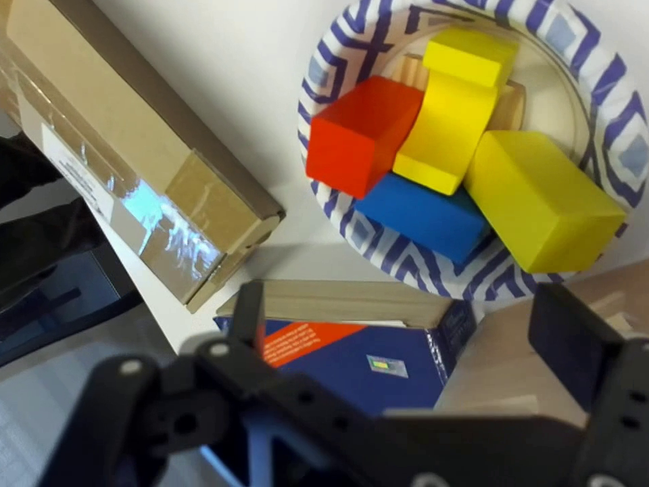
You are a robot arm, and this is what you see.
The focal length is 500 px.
Seen from the camera, of the point at x=170, y=272 and the point at x=26, y=188 the further one is the point at x=26, y=188.
The camera sees the point at x=263, y=259 at a depth of 37.8 centimetres.
Between the point at x=370, y=240 and the point at x=588, y=377, the one that comes first in depth is the point at x=588, y=377.
